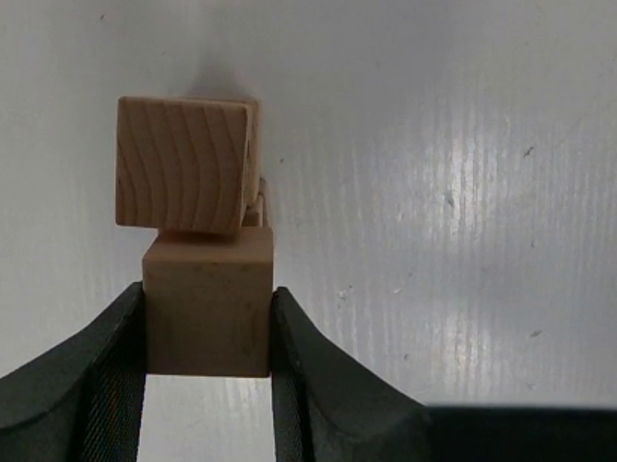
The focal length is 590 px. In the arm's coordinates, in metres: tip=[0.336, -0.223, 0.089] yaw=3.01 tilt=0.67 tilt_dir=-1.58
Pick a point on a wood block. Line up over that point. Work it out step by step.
Wood block: pixel (207, 285)
Where the gripper would land: (210, 298)
Error right in the image: about 0.002 m
Error up in the image: about 0.008 m
Image right, in the arm's axes = (cos(yaw), sin(yaw)) = (cos(3.01), sin(3.01)) = (-0.991, 0.131)
Image up, in the arm's axes = (-sin(yaw), cos(yaw)) = (-0.131, -0.991)
Move = error right * image right + error up * image up = 0.002 * (-0.991, 0.131) + 0.008 * (-0.131, -0.991) = (-0.003, -0.008) m
New position = tip + move = (0.336, -0.223) + (-0.003, -0.008) = (0.333, -0.231) m
Length of the move = sqrt((-0.003)^2 + (-0.008)^2) = 0.009 m
Already lined up (within 0.02 m)? 0.009 < 0.02, so yes
